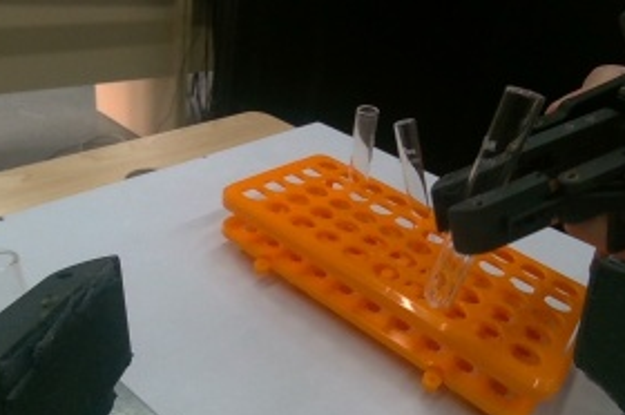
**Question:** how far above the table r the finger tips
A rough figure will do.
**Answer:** 6 inches

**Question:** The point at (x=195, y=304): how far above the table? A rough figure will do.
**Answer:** 0 inches

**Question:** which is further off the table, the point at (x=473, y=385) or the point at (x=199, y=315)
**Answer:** The point at (x=473, y=385)

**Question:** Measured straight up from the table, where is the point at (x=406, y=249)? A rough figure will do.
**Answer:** 2 inches

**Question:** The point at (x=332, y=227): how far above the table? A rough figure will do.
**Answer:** 2 inches

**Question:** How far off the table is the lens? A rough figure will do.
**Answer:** 9 inches

